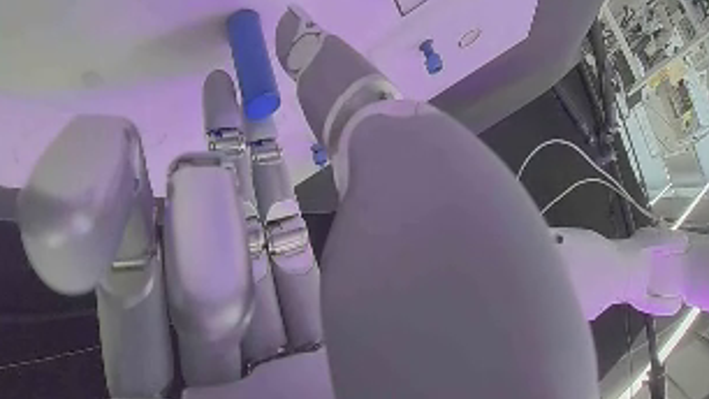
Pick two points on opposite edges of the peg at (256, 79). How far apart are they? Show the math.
Physical span ≈ 4.7 cm
Endpoints: (241, 9), (265, 120)
Span in pixels = √((265 − 241)² + (120 − 9)²) = 114 px
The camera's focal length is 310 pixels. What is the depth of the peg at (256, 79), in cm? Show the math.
Distance = focal length × physical span / span in pixels = 310 × 4.7 / 114 = 12.8 cm
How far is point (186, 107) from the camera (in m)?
0.189
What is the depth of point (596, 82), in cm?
64.3
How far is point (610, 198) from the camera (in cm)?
60.6
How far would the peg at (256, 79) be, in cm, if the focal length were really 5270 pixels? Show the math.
Distance = focal length × physical span / span in pixels = 5270 × 4.7 / 114 = 217.3 cm
